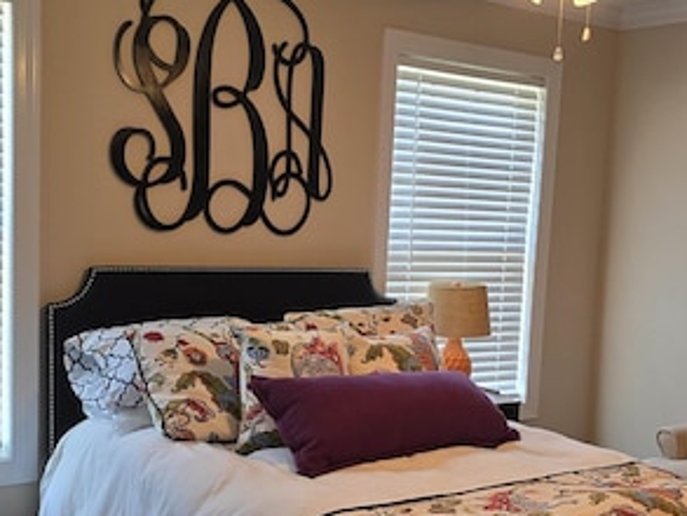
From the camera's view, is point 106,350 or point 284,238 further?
point 284,238

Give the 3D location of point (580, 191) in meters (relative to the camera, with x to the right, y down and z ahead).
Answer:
(1.22, -0.34, 5.10)

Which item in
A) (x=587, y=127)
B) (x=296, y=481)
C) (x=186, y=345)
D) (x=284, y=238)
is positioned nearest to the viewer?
(x=296, y=481)

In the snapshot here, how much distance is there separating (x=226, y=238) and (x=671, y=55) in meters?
2.45

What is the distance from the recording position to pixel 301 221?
13.6 ft

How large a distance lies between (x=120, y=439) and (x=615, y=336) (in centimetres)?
289

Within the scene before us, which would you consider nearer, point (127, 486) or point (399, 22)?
point (127, 486)

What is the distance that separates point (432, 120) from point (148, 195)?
56.9 inches

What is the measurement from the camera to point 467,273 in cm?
474

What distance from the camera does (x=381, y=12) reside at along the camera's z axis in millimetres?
4312

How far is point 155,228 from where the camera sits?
3.77 metres

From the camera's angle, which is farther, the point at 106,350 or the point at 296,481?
the point at 106,350

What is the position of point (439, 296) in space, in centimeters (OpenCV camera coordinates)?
(40, 16, 411)

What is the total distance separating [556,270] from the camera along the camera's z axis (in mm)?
5043

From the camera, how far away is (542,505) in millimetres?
2486

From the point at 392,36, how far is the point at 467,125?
1.95ft

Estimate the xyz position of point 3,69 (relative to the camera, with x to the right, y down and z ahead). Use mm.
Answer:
(-1137, -628, 3419)

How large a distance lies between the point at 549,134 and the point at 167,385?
255 cm

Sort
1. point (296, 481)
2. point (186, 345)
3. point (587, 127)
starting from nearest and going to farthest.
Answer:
point (296, 481) < point (186, 345) < point (587, 127)

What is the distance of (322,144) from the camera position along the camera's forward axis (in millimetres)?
4175

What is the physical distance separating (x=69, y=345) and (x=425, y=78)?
2.02 m

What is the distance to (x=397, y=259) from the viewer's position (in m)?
4.48

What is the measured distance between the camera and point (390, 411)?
299 centimetres
